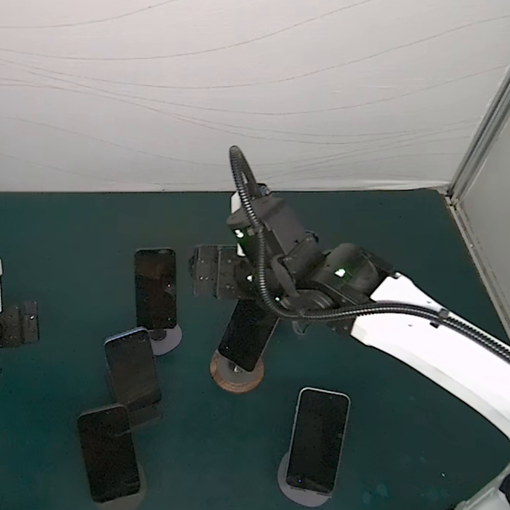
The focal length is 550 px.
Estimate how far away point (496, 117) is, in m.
1.103
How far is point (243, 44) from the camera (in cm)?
100.5
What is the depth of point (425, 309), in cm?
49.4
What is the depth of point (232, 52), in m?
1.012
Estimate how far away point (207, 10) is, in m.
0.944
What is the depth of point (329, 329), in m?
0.542
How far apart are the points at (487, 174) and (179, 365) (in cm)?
80.2
